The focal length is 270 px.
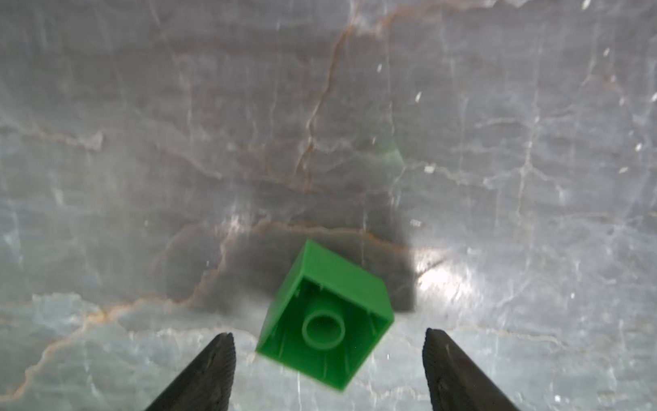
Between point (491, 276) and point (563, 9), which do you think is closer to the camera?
point (563, 9)

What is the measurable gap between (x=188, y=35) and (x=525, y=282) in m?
0.141

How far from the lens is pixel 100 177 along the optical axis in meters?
0.092

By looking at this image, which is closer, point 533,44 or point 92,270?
point 533,44

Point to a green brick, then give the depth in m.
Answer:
[324, 315], 0.090 m

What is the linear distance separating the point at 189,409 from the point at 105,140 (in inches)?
3.14

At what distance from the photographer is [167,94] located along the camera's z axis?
0.084m

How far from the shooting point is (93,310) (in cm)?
10.8

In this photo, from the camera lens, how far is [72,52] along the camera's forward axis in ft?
0.264

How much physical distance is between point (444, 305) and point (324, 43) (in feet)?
0.322

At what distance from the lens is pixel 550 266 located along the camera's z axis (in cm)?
10.2

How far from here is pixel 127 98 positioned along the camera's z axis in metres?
0.084

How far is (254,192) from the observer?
94mm

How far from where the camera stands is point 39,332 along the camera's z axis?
0.112 metres

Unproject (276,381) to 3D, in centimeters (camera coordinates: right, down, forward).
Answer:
(-2.3, 7.1, 12.0)

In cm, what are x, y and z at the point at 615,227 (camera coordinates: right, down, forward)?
(10.3, 0.7, 9.7)

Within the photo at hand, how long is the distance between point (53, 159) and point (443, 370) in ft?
0.461
